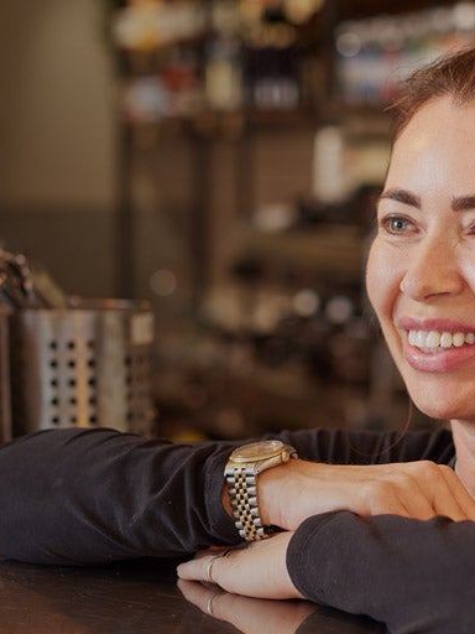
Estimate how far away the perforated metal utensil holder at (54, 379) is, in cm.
184.1
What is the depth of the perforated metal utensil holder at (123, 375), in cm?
185.2
